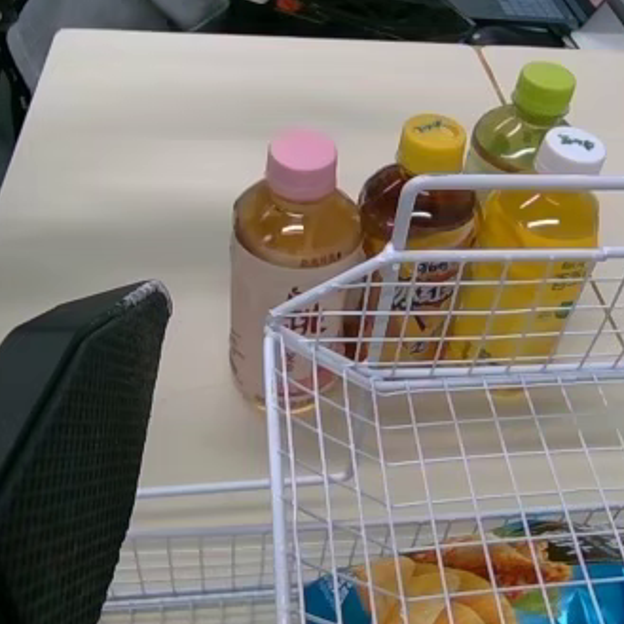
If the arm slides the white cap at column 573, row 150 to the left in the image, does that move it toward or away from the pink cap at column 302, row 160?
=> Toward.
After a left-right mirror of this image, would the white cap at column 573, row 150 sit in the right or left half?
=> Left.
